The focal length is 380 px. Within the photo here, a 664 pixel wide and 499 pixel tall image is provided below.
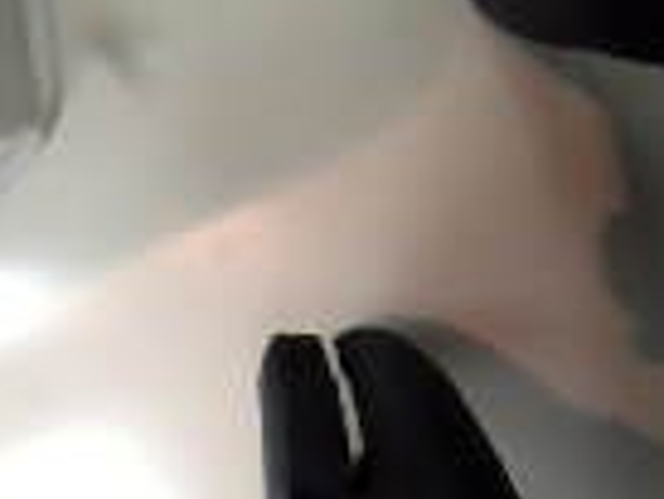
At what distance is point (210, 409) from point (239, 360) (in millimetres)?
13

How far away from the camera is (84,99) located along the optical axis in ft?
0.199

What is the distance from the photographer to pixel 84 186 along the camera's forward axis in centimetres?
6.4

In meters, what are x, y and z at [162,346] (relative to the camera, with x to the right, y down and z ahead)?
(-0.033, 0.019, 0.067)

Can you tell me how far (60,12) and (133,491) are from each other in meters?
0.118

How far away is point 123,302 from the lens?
6.7cm

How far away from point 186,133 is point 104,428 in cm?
7.4

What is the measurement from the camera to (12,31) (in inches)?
1.76

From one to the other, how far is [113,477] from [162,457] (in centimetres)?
2.3

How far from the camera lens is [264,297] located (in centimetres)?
6.2

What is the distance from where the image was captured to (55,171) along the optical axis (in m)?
0.064

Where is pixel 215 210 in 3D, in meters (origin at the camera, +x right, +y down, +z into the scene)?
(-0.019, -0.007, 0.061)

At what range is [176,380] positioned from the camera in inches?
2.66

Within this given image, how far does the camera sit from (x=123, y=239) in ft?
0.212

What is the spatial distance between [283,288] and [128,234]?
0.032m

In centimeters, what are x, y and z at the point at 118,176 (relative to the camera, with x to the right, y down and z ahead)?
(-3.9, -1.5, 6.3)

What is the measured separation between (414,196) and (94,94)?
0.061 m

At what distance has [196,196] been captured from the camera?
61mm
